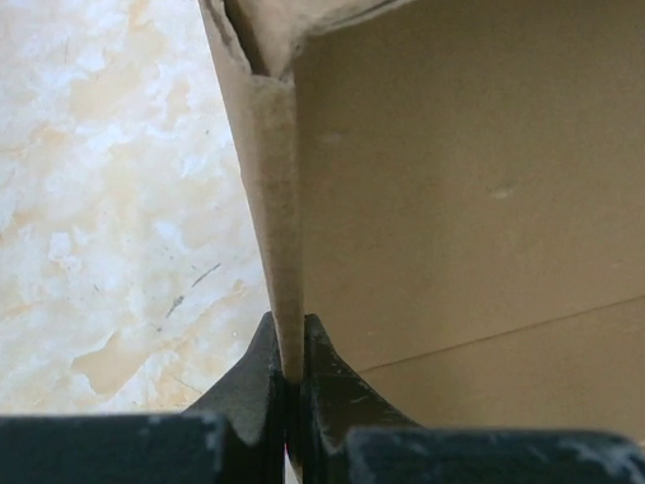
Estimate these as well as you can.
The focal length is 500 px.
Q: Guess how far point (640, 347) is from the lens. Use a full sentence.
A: Seen from the camera, point (640, 347) lies at a depth of 223mm.
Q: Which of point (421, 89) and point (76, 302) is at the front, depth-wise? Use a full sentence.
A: Between point (421, 89) and point (76, 302), the lens is nearest to point (421, 89).
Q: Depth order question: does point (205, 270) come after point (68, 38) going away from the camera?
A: no
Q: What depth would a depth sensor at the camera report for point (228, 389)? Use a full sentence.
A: The z-distance from the camera to point (228, 389) is 89mm.
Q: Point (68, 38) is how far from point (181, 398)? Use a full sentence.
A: Point (181, 398) and point (68, 38) are 259mm apart.
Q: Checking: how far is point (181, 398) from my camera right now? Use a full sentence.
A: From the look of it, point (181, 398) is 243mm from the camera.
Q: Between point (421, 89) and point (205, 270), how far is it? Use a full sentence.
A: A string stretched from point (205, 270) to point (421, 89) would measure 173mm.
